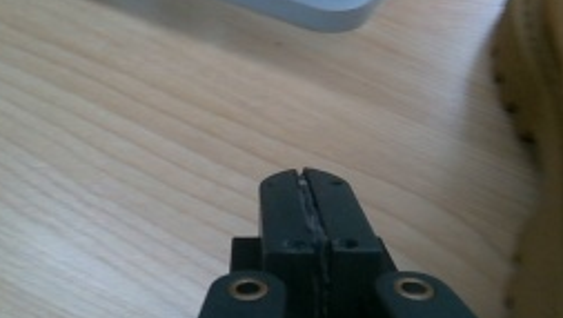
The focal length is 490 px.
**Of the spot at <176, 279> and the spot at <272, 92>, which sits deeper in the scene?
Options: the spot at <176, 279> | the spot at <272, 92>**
the spot at <272, 92>

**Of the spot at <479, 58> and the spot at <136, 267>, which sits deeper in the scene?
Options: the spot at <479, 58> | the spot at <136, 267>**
the spot at <479, 58>

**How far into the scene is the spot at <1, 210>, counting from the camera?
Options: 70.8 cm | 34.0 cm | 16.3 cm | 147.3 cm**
16.3 cm

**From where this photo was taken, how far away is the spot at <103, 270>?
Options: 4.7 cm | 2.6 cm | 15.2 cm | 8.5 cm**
15.2 cm

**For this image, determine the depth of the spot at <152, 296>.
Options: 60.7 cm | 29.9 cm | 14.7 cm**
14.7 cm

